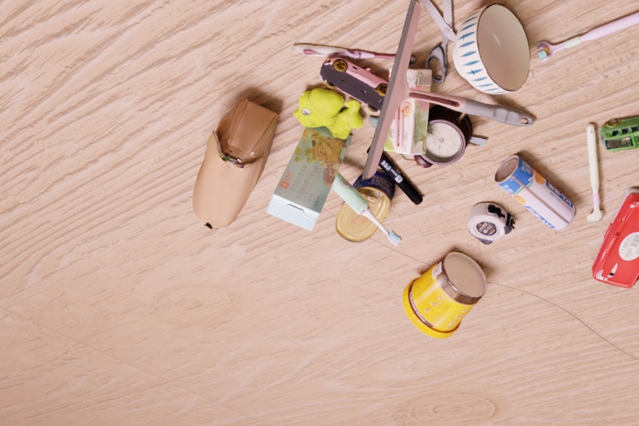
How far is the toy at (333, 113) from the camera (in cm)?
116.3
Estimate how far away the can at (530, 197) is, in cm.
117.1
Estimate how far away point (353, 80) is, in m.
1.09
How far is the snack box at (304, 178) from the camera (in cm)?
115.7
